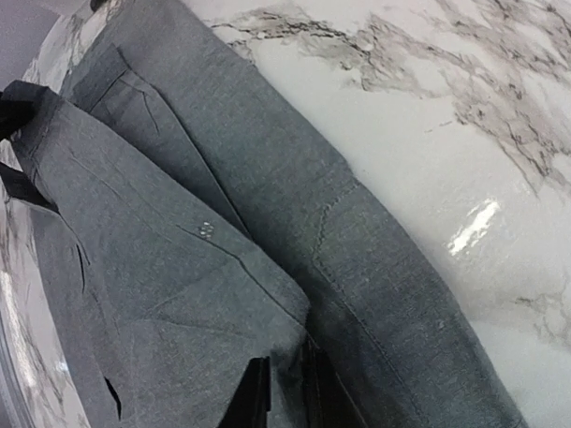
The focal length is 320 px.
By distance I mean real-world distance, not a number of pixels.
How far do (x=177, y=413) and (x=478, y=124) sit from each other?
200mm

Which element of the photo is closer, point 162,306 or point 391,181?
point 391,181

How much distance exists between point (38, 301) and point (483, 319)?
34.8 cm

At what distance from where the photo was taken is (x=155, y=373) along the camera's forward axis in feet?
0.496

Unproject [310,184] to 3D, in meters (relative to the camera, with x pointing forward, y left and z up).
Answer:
(0.131, -0.010, 0.012)

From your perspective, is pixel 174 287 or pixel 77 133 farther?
pixel 77 133

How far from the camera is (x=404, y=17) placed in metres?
0.134

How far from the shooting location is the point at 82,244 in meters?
0.191

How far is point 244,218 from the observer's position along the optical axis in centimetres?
14.2

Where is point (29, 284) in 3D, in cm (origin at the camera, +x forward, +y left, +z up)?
(25.8, 26.7, -7.5)

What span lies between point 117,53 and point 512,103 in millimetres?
277

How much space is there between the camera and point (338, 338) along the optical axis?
0.373 ft

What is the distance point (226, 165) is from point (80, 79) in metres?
0.221

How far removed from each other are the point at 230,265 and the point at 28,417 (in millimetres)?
382

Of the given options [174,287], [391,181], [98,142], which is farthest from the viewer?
[98,142]

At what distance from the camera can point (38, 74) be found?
35.3 centimetres

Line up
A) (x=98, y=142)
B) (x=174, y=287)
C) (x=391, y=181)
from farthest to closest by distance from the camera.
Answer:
(x=98, y=142)
(x=174, y=287)
(x=391, y=181)

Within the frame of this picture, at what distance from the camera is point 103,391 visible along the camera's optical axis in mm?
177

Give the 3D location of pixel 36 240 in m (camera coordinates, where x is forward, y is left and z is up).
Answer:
(0.252, 0.245, -0.027)

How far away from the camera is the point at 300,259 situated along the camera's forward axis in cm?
12.6

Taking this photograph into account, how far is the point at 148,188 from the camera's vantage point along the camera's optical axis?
161 millimetres

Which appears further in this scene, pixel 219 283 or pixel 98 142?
pixel 98 142

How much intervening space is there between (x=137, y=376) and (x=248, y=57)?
0.196 metres
